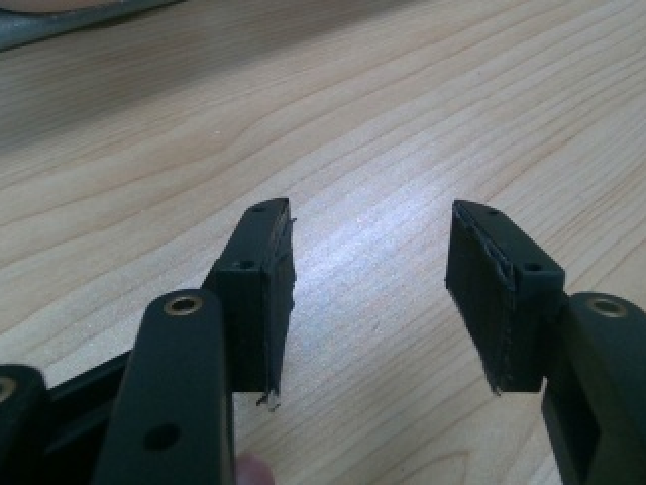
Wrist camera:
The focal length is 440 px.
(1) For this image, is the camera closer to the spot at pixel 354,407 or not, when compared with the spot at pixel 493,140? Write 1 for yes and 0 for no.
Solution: 1
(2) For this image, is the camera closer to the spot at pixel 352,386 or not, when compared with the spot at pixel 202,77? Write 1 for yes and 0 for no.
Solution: 1
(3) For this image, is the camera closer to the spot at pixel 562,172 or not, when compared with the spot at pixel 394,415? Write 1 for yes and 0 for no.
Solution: 0
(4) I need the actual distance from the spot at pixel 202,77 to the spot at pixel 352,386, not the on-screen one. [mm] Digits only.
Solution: 125
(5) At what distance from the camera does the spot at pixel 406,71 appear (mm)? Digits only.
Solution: 188
